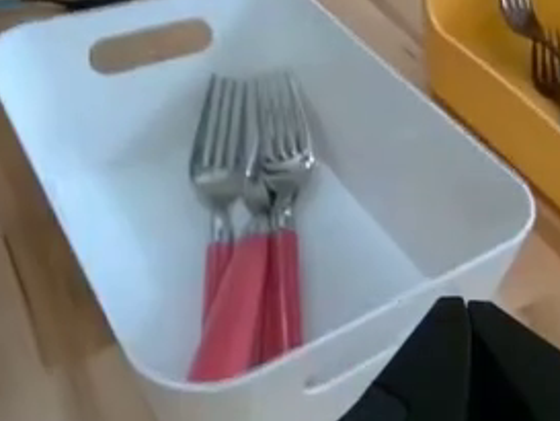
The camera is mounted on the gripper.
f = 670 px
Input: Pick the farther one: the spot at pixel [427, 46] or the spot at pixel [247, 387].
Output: The spot at pixel [427, 46].
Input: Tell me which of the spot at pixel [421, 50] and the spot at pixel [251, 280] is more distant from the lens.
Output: The spot at pixel [421, 50].
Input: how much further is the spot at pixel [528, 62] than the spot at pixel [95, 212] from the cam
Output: 91 millimeters.
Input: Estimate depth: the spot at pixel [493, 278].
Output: 214 millimeters.
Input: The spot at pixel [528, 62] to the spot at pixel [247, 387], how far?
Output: 329 millimeters.
